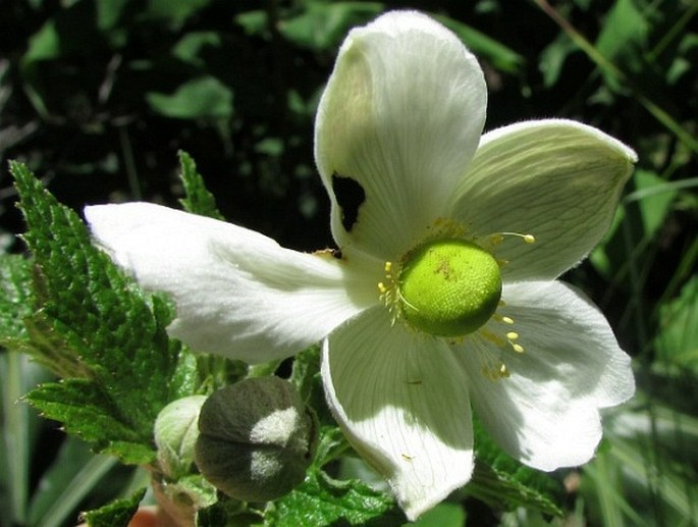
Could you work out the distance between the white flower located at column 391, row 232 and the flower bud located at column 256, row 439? 2.5 cm
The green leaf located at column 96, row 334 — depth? 12.5 cm
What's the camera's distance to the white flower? 13.0 cm
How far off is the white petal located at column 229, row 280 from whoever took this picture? 11.4 cm
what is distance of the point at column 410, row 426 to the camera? 12.5 cm
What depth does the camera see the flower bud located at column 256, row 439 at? 11.5 cm
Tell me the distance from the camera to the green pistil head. 12.3 cm
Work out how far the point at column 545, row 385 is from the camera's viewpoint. 13.0 cm
